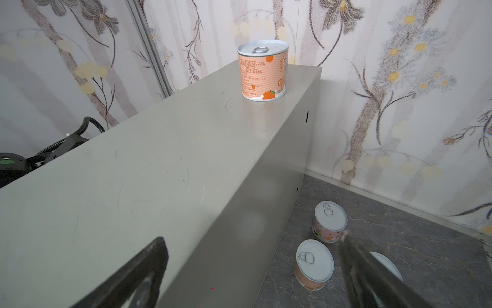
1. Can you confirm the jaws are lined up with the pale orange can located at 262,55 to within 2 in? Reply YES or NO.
NO
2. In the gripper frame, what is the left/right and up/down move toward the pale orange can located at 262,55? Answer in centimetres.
right 1.6 cm / up 8.7 cm
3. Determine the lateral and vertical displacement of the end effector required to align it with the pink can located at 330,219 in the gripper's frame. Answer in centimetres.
right 19.4 cm / down 25.0 cm
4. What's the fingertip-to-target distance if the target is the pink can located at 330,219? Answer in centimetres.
39.8 cm
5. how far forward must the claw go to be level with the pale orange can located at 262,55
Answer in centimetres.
19.0 cm
